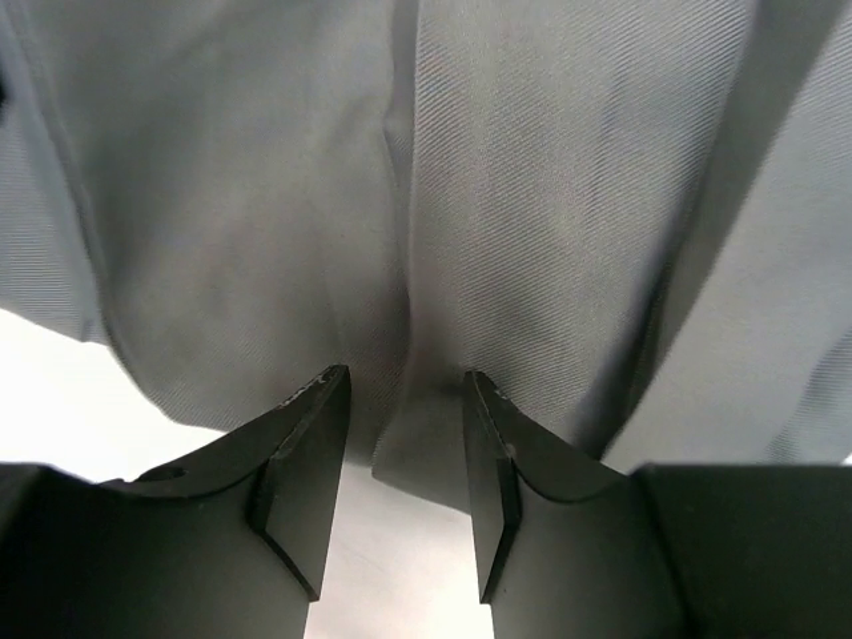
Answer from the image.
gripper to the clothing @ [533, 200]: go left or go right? For the clothing @ [533, 200], it's right.
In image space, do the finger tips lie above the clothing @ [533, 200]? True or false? False.
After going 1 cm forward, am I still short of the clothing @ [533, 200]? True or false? true
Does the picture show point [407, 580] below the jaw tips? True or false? True.
